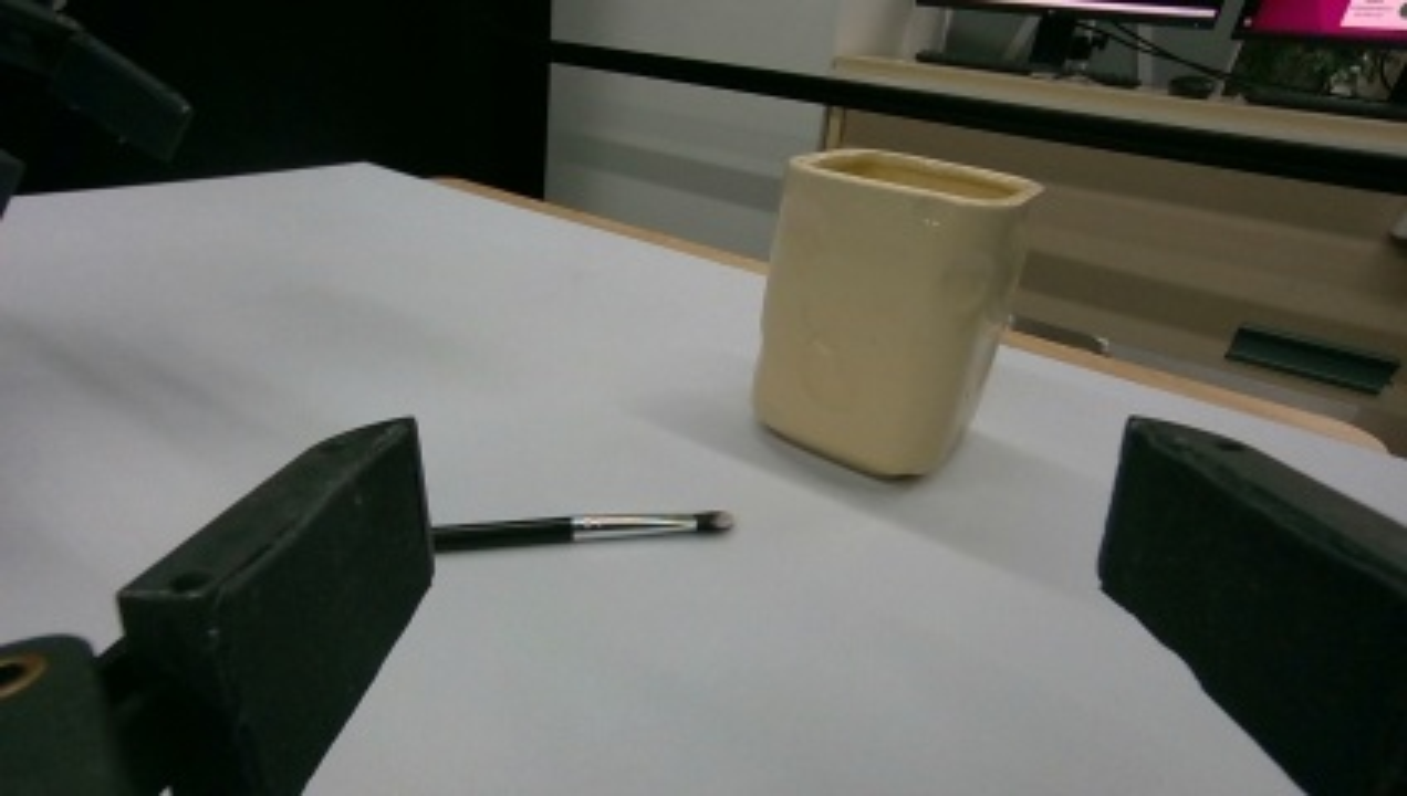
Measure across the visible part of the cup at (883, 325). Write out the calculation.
Real size ~ 13.3 cm
Edges: (855, 468), (918, 156)
Apparent size = sqrt((918 - 855)**2 + (468 - 156)**2) = 318 px
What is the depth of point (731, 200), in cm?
163.7
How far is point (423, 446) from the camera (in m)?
0.27
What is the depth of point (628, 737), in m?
0.17
